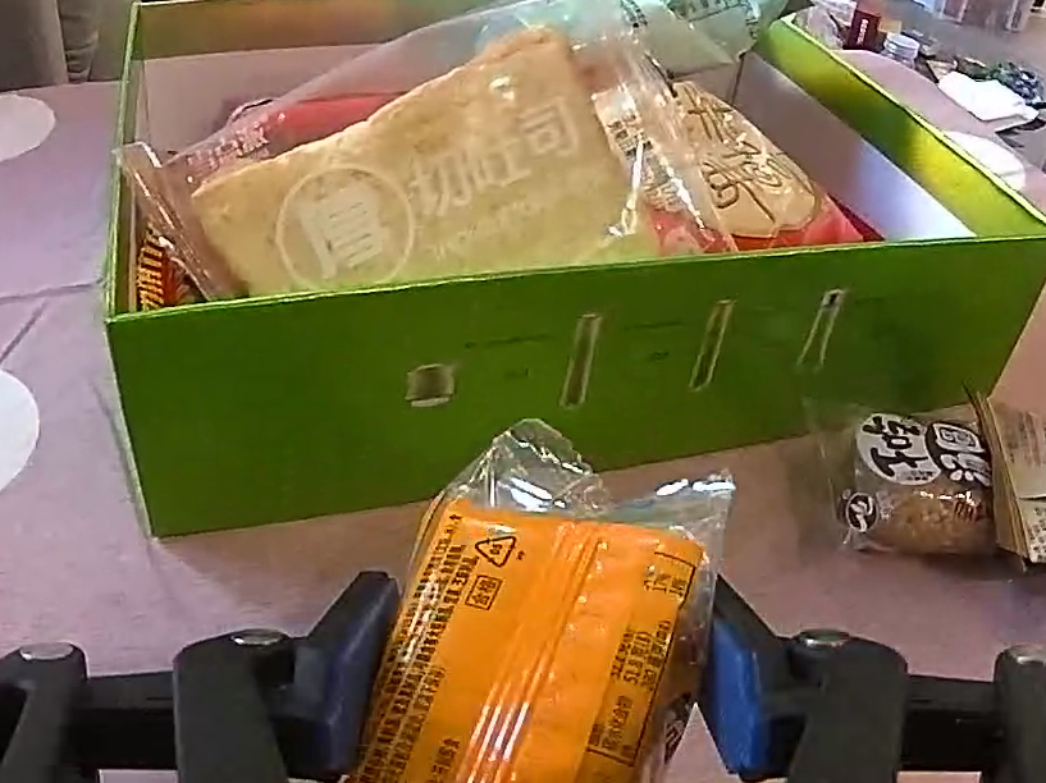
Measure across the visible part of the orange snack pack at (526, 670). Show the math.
Actual span: about 4.0 cm
Edges: (398, 627), (683, 724)
Span in the image = sqrt((683 - 398)^2 + (724 - 627)^2) = 301 px
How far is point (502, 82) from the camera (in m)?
0.240
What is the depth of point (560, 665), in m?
0.117
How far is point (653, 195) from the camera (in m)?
0.260
